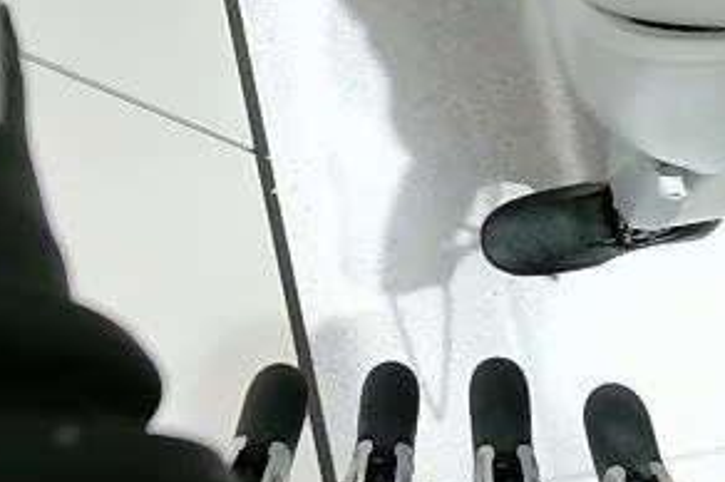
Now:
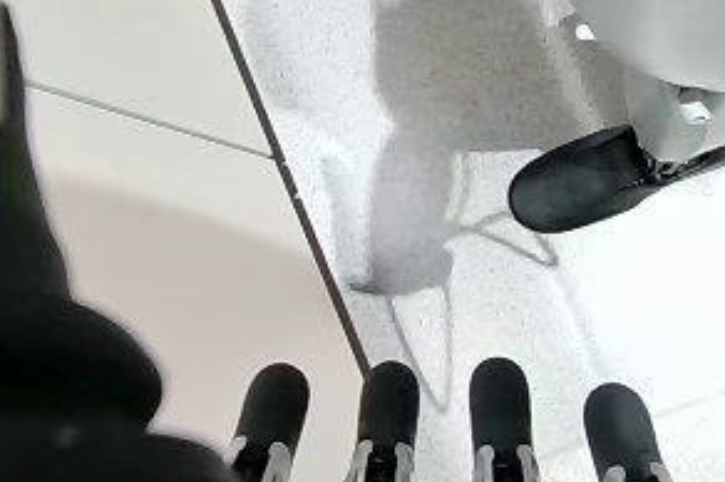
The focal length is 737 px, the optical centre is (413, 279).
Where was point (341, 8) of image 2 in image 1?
[351, 16]
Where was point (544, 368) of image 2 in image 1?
hidden
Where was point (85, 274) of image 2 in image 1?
hidden
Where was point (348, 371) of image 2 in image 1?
hidden
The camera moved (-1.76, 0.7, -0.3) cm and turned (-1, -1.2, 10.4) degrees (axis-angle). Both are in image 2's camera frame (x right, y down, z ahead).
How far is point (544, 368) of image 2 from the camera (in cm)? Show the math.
Same point in image 1: hidden, so can't triangulate
Depth ≈ 57.7 cm
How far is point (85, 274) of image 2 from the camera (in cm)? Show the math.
Same point in image 1: hidden, so can't triangulate
Depth ≈ 28.0 cm
